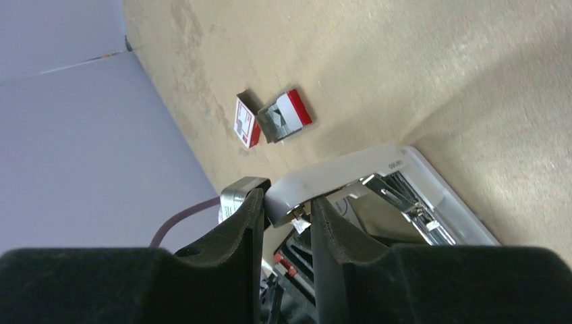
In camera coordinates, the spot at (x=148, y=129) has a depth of 0.777 metres.
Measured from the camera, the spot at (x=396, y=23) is 0.171 metres away.
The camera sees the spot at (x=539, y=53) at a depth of 0.127 metres.
